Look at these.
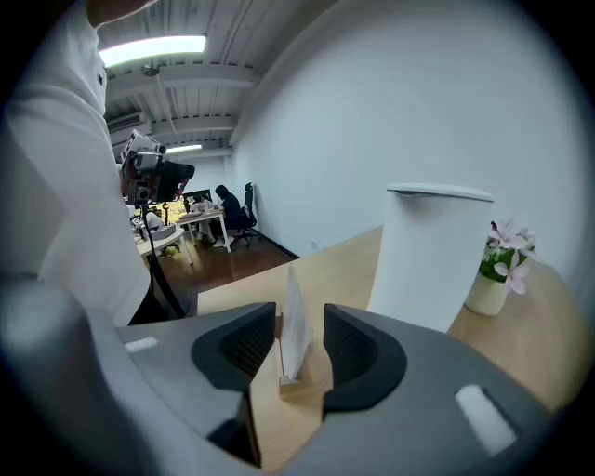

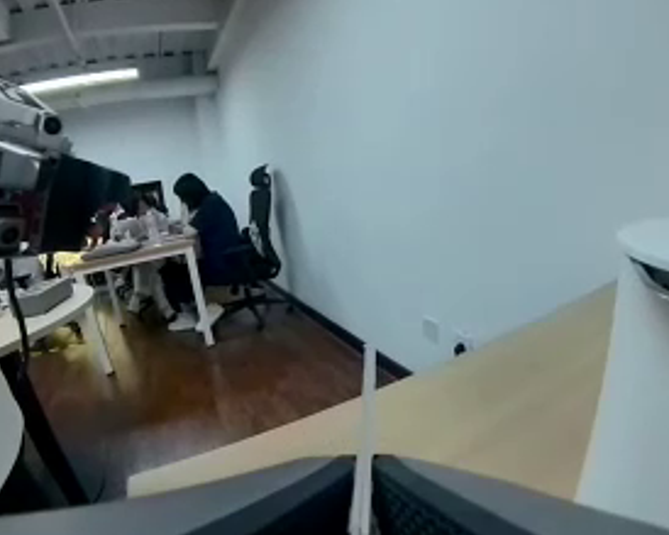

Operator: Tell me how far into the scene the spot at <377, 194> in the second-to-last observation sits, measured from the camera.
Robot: 81.0 cm
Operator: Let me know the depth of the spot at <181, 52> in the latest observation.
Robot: 449.2 cm
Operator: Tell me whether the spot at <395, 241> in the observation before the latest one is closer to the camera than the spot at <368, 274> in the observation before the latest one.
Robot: yes
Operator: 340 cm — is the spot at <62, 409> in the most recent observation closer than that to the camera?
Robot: yes
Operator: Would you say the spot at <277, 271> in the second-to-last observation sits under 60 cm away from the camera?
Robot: yes
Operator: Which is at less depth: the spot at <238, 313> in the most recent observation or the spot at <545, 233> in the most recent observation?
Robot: the spot at <545, 233> in the most recent observation
